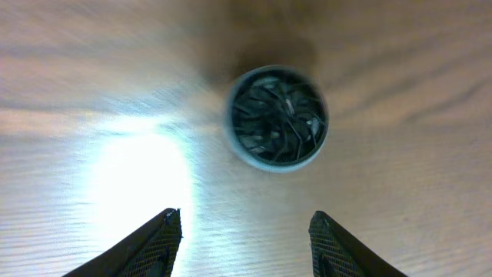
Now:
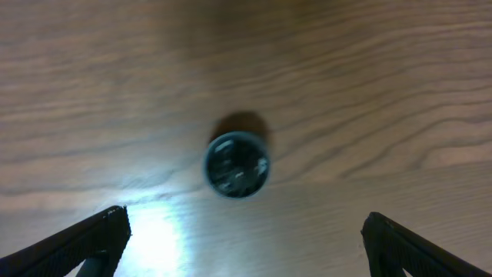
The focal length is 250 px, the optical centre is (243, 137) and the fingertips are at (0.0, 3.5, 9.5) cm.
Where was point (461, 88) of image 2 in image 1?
out of view
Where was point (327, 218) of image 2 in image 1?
[378, 172]
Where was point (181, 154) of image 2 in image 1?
[195, 65]
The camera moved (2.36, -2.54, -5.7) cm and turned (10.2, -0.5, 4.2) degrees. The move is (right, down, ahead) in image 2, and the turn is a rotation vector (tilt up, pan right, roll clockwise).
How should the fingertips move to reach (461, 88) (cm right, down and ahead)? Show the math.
Same point in image 1: out of view, so can't triangulate
Depth by eye ≈ 21.8 cm
Right of the camera ≈ 19.2 cm
Down from the camera ≈ -4.4 cm
From the fingertips = (right, down, depth) - fingertips = (19.2, -4.4, 21.8) - (0.0, 3.5, 9.5) = (19.2, -7.9, 12.3) cm
Between the fingers? no
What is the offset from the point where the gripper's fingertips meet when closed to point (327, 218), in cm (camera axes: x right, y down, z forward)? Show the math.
Same point in image 1: (378, 172)
Lens distortion: small
Corrected for the turn = (378, 172) rotated by (-10.2, 0.5, -4.2) degrees = (390, 209)
Disparity in x = 390 - 327 = 63 px
Pixels from centre = 390 - 243 = 147 px
Depth = (focal length · move right - pixels from centre · move ahead) / disparity = (250 · 2.36 - 147 · (-5.7)) / 63 = (590 - (-837.9)) / 63 = 1427.9 / 63 = 22.7 cm
Right of the camera = (x - centre x) · depth / focal length = (327 - 243) · 22.7 / 250 = 7.6 cm
Down from the camera = (y - centre y) · depth / focal length = (218 - 137) · 22.7 / 250 = 7.4 cm
From the fingertips = (right, down, depth) - fingertips = (7.6, 7.4, 22.7) - (0.0, 3.5, 9.5) = (7.6, 3.9, 13.2) cm
Between the fingers? no
